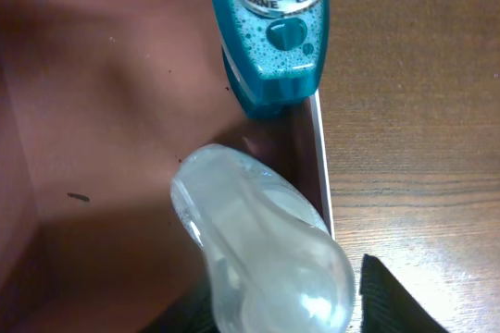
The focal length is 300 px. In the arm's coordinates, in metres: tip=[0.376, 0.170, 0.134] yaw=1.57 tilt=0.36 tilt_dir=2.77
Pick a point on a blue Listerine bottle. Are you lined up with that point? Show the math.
Blue Listerine bottle: pixel (274, 30)
Spot straight below the gripper: (259, 193)
Offset right in the picture: about -0.002 m
Offset up in the picture: about 0.077 m
Picture right, in the arm's axes = (cos(yaw), sin(yaw)) = (cos(1.57), sin(1.57)) = (0.001, 1.000)
Picture up, in the arm's axes = (-sin(yaw), cos(yaw)) = (-1.000, 0.001)
Move = offset right * picture right + offset up * picture up = -0.002 * (0.001, 1.000) + 0.077 * (-1.000, 0.001) = (-0.077, -0.002) m
Target = tip + move = (0.376, 0.170) + (-0.077, -0.002) = (0.299, 0.168) m
Distance to move = sqrt((-0.077)^2 + (-0.002)^2) = 0.077 m
Lined up (within 0.02 m)? 0.077 >= 0.02, so no
